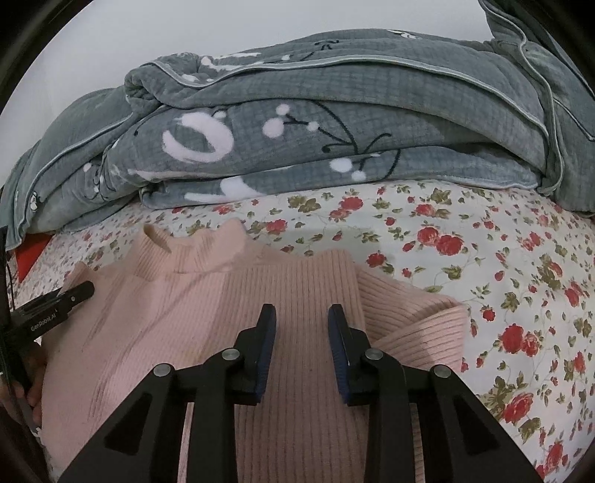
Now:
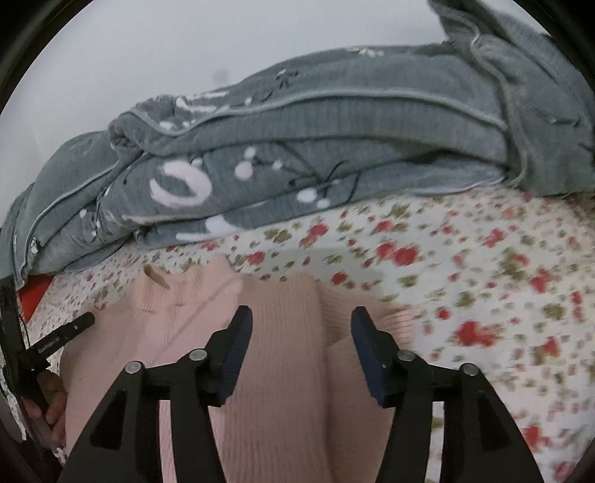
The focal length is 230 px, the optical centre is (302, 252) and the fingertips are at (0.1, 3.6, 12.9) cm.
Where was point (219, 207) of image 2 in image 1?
[239, 167]
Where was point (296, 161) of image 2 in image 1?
[334, 124]
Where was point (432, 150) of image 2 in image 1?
[475, 140]
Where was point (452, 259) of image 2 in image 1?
[495, 256]
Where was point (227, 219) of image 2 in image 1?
[246, 181]
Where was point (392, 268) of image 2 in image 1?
[435, 256]
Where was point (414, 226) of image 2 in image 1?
[456, 215]
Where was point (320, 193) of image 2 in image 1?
[356, 164]
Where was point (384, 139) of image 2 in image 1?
[431, 117]
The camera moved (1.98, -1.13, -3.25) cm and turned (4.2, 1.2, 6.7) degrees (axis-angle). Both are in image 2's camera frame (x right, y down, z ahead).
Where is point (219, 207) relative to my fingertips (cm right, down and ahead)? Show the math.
Match in image 1: (239, 167)
Lens distortion: too large to triangulate
Estimated depth ≈ 27.1 cm
Right of the camera ≈ -10.4 cm
Down from the camera ≈ -5.7 cm
Offset = (right, down, depth) - fingertips = (-10.4, -5.7, 27.1) - (0.1, 3.6, 12.9) = (-10.5, -9.3, 14.2) cm
Would the fingertips close on that exact spot? no
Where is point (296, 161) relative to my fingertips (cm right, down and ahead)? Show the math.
Match in image 1: (334, 124)
Lens distortion: too large to triangulate
Estimated depth ≈ 23.9 cm
Right of the camera ≈ -0.7 cm
Down from the camera ≈ -10.1 cm
Offset = (right, down, depth) - fingertips = (-0.7, -10.1, 23.9) - (0.1, 3.6, 12.9) = (-0.8, -13.7, 11.0) cm
Would the fingertips close on that exact spot? no
